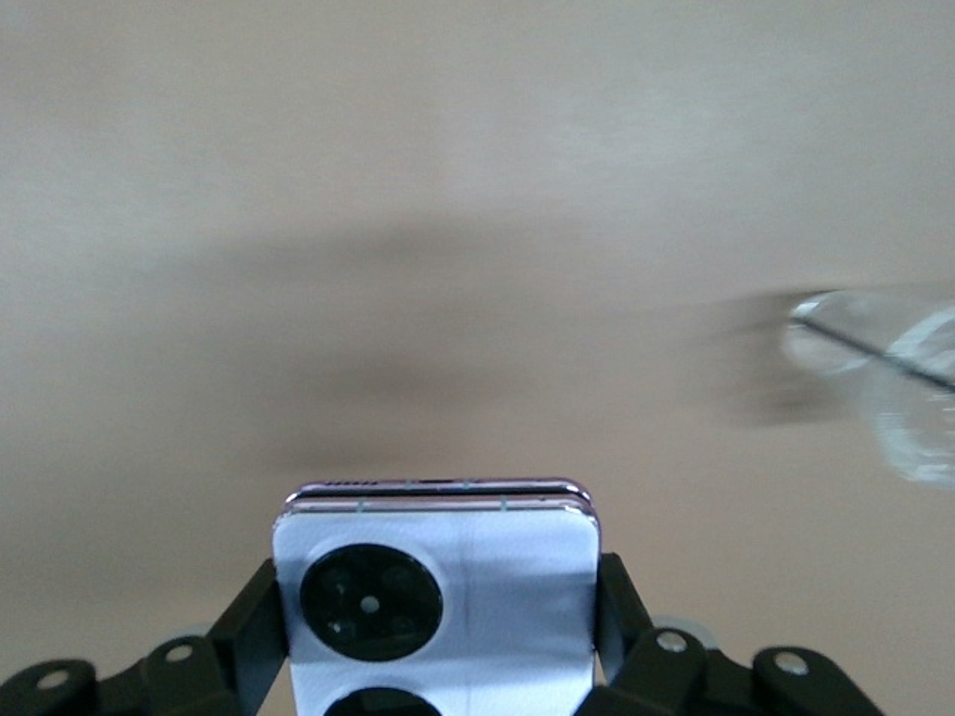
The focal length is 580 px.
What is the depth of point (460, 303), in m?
0.422
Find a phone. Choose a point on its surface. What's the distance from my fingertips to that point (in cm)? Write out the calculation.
Where the fingertips would meet: pixel (443, 570), depth ≈ 16.4 cm
Phone: pixel (439, 597), depth ≈ 12.7 cm
Ahead = object depth - fingertip depth = 12.7 - 16.4 = -3.7 cm
Right of the fingertips ≈ 0.2 cm
Down from the fingertips ≈ -0.8 cm
Straight-line distance = √(ahead² + right² + down²) = √((-3.7)² + 0.2² + (-0.8)²) = 3.8 cm
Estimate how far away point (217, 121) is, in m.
0.398
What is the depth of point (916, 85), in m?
0.363
